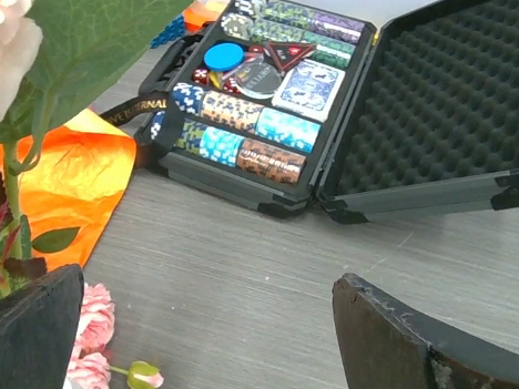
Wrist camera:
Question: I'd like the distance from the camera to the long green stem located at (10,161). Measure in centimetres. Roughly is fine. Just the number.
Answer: 13

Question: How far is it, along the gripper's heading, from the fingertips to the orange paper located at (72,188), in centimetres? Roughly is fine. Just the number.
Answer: 31

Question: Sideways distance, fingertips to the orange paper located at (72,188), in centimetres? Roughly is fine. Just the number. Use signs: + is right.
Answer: -16

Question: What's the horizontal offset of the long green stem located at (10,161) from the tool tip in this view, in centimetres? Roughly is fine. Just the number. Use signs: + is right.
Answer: -5

